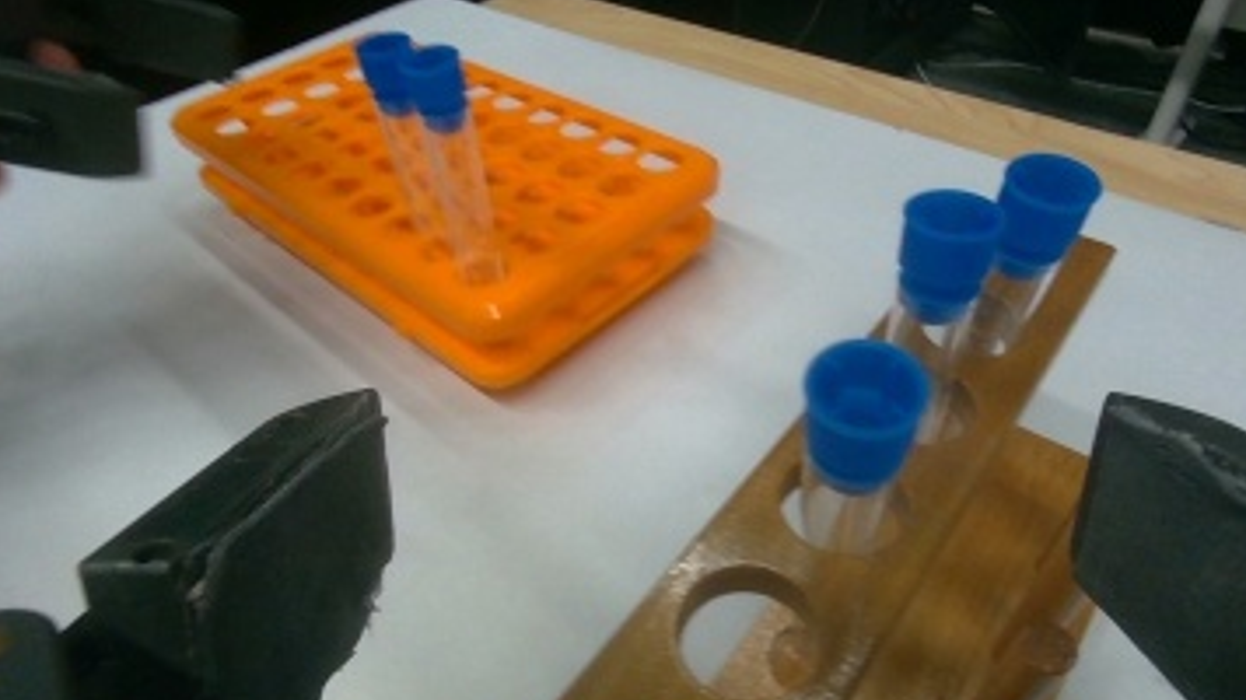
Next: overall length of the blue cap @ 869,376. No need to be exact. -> 2 centimeters.
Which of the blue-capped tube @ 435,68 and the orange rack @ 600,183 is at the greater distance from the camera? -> The orange rack.
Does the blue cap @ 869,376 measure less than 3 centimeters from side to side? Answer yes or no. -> Yes.
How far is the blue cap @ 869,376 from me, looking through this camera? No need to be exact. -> 10 centimeters.
